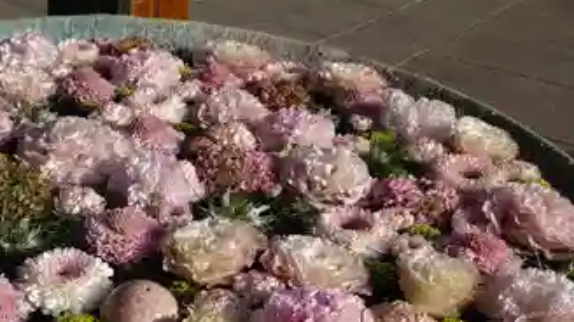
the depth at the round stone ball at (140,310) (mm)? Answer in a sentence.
The picture puts the round stone ball at (140,310) at a depth of 827 mm.
